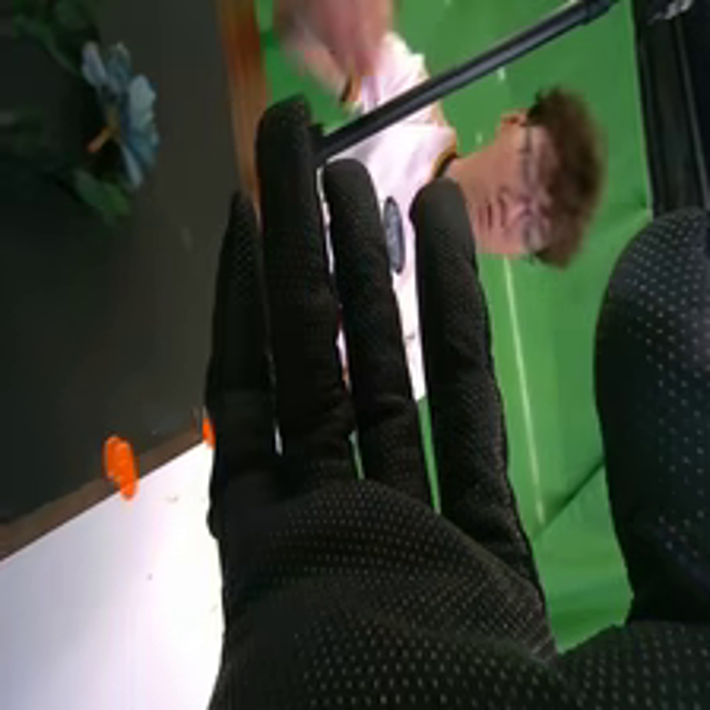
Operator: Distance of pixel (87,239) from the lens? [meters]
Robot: Pixel (87,239) sits about 0.187 m away.
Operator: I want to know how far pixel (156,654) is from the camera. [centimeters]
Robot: About 19.5 cm from the camera.
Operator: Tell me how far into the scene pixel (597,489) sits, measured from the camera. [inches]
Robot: It's 49.5 in away.
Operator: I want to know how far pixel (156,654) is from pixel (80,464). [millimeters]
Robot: Roughly 72 mm.
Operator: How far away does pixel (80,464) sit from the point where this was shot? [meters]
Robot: Estimated at 0.167 m.
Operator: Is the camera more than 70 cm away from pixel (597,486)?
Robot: yes
